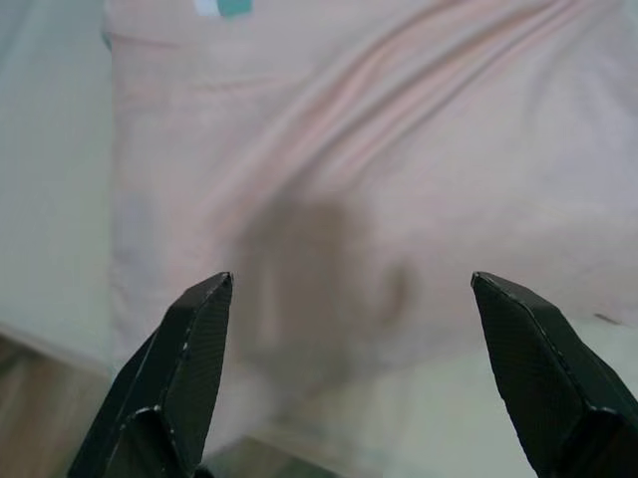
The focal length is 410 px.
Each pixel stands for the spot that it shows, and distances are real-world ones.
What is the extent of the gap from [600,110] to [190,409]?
260mm

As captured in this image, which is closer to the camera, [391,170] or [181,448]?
[181,448]

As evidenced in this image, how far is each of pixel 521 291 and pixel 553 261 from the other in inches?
5.57

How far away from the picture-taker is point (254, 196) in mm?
236

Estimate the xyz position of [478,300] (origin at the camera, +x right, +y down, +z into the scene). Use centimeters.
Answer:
(4.3, 1.8, 10.8)

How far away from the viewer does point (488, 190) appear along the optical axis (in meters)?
0.223

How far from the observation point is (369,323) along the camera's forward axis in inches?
8.77

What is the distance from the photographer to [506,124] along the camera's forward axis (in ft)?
0.750

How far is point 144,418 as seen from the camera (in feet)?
0.211

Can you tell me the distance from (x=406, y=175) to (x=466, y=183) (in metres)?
0.033

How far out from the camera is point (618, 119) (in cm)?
22.7

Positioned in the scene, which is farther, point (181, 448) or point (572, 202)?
point (572, 202)

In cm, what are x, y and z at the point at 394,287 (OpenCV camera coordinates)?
(4.1, 2.9, 22.3)

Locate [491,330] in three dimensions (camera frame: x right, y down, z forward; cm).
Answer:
(4.3, 2.4, 10.1)

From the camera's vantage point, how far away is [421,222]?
22.6 centimetres

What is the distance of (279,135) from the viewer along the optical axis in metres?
0.239

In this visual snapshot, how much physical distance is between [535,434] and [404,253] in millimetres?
148

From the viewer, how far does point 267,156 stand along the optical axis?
238 millimetres

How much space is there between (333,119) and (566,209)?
139mm

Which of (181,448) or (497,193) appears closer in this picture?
(181,448)

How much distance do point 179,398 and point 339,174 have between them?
0.179m
